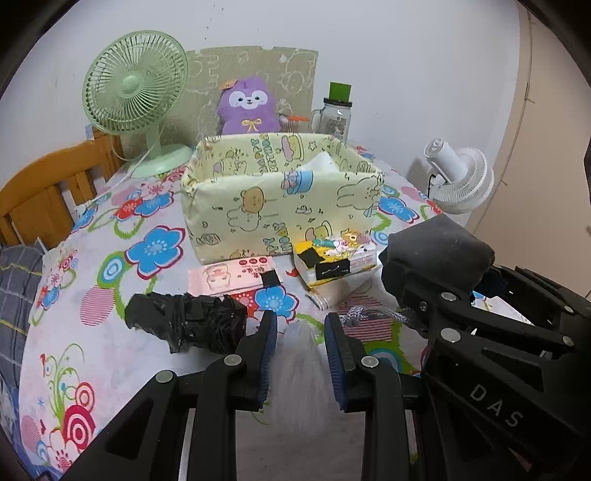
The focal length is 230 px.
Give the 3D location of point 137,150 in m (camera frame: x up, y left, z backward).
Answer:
(0.308, 0.457, -0.473)

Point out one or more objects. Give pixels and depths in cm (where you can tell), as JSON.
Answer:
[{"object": "pink tissue pack", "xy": [229, 276], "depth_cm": 21.3}, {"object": "clear plastic bag", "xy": [297, 355]}, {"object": "black plastic bag", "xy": [192, 326], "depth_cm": 15.3}, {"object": "flowered tablecloth", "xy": [111, 355]}, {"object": "yellow tissue pack", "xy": [332, 259], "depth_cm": 20.3}, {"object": "fabric box", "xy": [259, 207], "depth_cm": 19.1}]

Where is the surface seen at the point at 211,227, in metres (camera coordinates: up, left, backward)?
(0.028, 0.077, -0.190)

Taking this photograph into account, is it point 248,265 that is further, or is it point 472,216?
point 472,216

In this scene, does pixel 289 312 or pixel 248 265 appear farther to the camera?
pixel 248 265

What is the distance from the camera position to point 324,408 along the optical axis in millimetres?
140

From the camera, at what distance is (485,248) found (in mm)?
90

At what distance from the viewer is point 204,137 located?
52.9 centimetres

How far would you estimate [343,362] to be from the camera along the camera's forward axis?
0.254 ft

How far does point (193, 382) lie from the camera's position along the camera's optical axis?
68 millimetres

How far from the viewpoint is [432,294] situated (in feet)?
0.29

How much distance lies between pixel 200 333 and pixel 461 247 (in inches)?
7.02

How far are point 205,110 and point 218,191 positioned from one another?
0.50m

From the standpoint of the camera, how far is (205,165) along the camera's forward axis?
0.850 ft

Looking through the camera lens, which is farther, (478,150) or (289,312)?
(478,150)

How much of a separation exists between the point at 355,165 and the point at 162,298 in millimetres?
249

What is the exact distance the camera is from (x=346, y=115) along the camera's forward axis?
1.529ft

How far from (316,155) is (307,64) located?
1.302 feet
